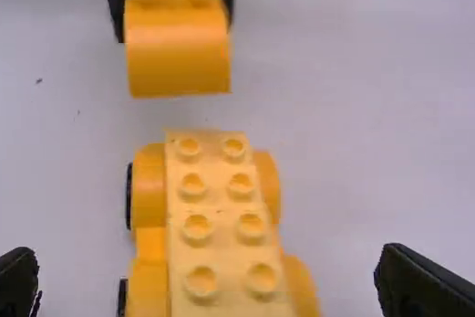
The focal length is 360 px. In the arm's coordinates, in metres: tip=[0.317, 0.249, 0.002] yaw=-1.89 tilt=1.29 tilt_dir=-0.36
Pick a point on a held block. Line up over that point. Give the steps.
Held block: pixel (177, 48)
Where the gripper would land: (207, 273)
Gap right in the image ≈ -0.014 m
Gap up in the image ≈ 0.050 m
Image right, in the arm's axes = (cos(yaw), sin(yaw)) = (cos(-1.89), sin(-1.89)) = (-0.314, -0.949)
Image up, in the arm's axes = (-sin(yaw), cos(yaw)) = (0.949, -0.314)
Move = gap right · image right + gap up · image up = -0.014 · (-0.314, -0.949) + 0.050 · (0.949, -0.314) = (0.052, -0.002) m
Goal = tip + move = (0.317, 0.249) + (0.052, -0.002) = (0.369, 0.247) m
Distance to move = √(0.052² + (-0.002)²) = 0.052 m
Lined up before the move (within 0.02 m)? 0.052 ≥ 0.02, so no
